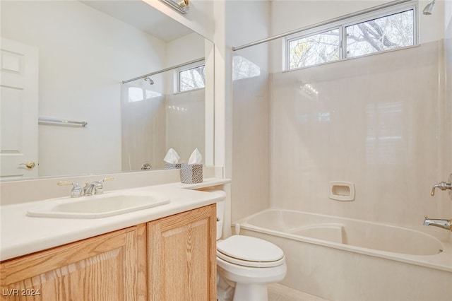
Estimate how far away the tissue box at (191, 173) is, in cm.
162.0
